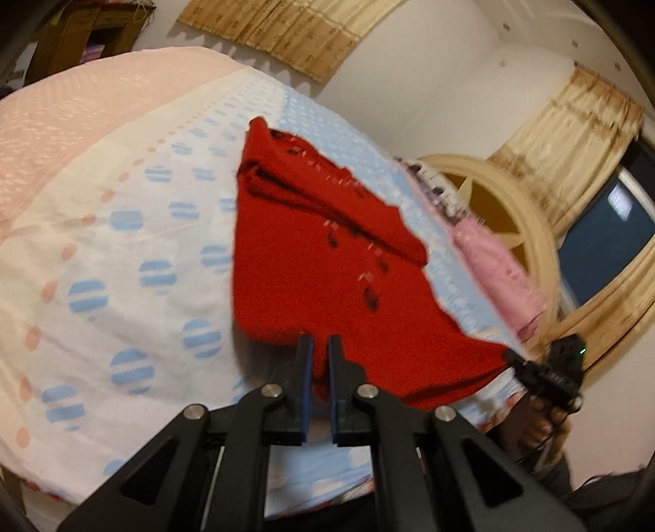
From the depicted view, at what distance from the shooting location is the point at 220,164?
0.268 m

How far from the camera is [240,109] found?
0.436 m

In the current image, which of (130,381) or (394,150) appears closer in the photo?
(130,381)

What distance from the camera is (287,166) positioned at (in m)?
0.321

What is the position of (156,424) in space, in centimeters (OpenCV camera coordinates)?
(-9.1, 8.1, 9.9)

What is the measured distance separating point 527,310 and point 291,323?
3.195 ft

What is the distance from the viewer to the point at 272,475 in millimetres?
120

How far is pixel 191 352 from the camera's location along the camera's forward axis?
0.139 meters

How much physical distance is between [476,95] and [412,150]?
90.6cm

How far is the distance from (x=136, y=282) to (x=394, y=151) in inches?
104.14

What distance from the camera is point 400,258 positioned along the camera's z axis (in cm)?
41.8

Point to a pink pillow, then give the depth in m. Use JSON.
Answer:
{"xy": [495, 266], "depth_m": 0.833}

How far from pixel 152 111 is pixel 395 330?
17.42 inches

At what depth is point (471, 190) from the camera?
142.7cm

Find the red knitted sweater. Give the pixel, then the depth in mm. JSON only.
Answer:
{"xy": [328, 287], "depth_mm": 248}

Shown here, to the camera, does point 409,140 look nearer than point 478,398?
No

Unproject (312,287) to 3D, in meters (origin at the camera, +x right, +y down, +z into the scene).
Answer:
(-0.007, 0.007, 0.234)

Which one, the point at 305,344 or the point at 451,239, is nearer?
the point at 305,344

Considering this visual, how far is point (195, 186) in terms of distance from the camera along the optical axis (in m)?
0.218
